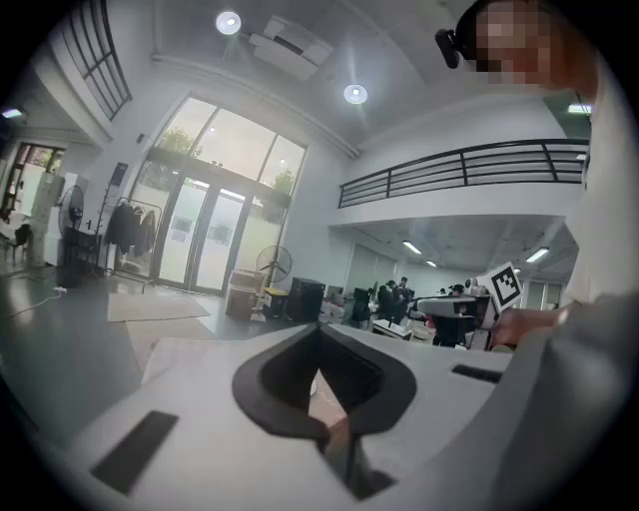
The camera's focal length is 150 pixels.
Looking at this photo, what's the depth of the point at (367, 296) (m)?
The camera is 4.483 metres from the point at (367, 296).
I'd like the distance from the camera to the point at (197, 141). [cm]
The camera is 226.5 centimetres from the point at (197, 141).
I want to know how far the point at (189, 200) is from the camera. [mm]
The point at (189, 200) sits about 2412 millimetres away.
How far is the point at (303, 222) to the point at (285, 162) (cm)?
Roughly 171.1 centimetres.
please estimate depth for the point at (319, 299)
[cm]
Approximately 316.6 centimetres.
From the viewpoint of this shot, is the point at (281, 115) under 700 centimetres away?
Yes.
